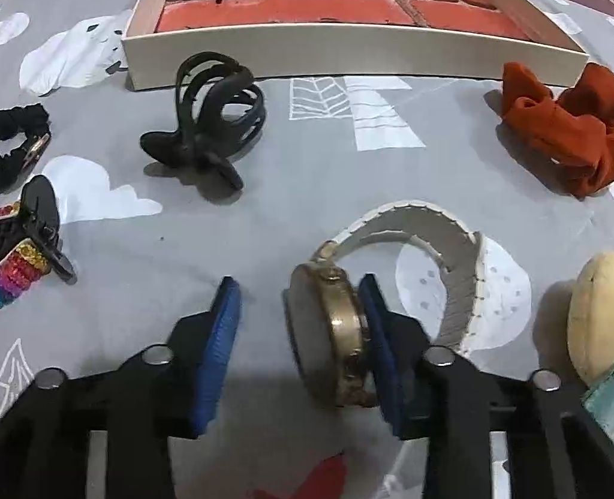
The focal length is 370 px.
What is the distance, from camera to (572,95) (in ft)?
0.52

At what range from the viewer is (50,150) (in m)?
0.15

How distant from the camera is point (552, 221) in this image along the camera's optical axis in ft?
0.52

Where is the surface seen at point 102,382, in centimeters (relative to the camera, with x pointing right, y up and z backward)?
(-4.7, -3.3, -7.4)

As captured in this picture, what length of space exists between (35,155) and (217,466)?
163 millimetres

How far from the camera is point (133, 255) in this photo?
0.13 m

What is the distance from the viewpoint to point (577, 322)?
0.345 ft

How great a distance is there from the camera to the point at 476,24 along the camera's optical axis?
0.26m

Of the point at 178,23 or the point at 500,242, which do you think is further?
the point at 178,23

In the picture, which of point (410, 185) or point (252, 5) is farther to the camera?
point (252, 5)

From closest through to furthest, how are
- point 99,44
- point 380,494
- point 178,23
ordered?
point 380,494 → point 99,44 → point 178,23

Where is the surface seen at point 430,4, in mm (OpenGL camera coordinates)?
(115, 215, -267)

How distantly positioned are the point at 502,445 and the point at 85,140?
22.8cm

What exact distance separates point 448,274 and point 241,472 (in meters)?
0.10

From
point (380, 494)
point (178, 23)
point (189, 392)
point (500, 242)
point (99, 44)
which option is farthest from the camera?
point (178, 23)

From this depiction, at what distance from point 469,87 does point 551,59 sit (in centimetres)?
7.9

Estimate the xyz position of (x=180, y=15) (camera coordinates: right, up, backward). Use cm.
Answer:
(-9.5, 17.2, -22.5)

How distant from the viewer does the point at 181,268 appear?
13.3 centimetres

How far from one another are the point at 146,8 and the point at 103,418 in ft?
0.78

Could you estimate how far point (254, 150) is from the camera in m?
0.17

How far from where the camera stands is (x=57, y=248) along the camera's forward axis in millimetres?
129

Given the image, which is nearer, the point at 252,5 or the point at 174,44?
the point at 174,44

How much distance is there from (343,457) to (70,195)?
15.3 centimetres
